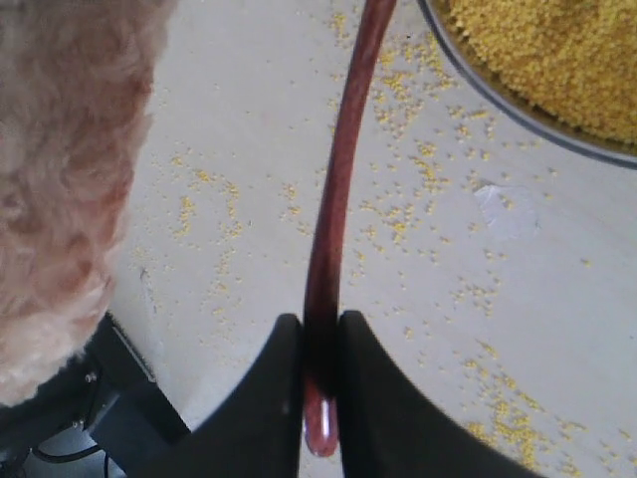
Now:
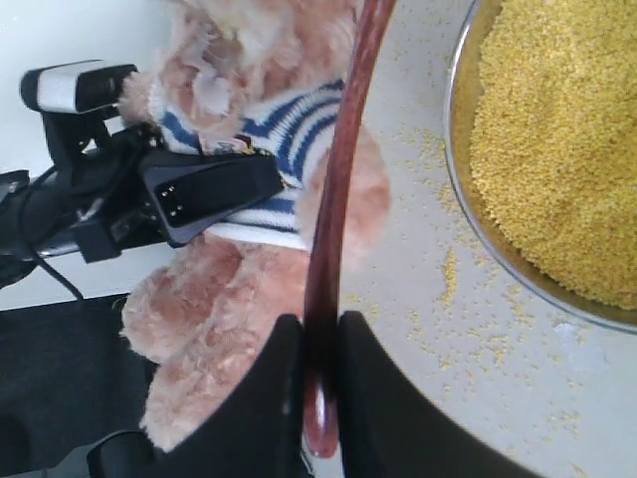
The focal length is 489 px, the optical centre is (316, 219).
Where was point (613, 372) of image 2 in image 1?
[544, 238]
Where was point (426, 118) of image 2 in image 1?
out of view
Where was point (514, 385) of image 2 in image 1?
[416, 263]
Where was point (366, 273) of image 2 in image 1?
[223, 142]
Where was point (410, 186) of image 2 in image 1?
[287, 17]
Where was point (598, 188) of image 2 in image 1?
out of view
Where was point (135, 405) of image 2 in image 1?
out of view
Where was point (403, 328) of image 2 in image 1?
[274, 207]
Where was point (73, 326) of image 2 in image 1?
out of view
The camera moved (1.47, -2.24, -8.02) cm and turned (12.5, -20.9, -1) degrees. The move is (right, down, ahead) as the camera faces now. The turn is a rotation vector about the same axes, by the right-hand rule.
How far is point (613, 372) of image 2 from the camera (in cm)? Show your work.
Same point in image 1: (544, 238)
Lens distortion: small
With the camera's turn undone = (544, 238) rotated by (-12.5, 20.9, 1) degrees = (837, 380)
Parallax in x = 837 − 613 = 224 px
Pixels from centre = 837 − 316 = 521 px
Depth = (focal length × move right − pixels from centre × move ahead) ÷ parallax = (489 × 1.47 − 521 × (-8.02)) ÷ 224 = (718.83 − (-4178.42)) ÷ 224 = 4897.25 ÷ 224 = 21.9 cm
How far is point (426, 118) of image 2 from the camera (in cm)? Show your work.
Same point in image 1: out of view, so can't triangulate
Depth ≈ 30.8 cm
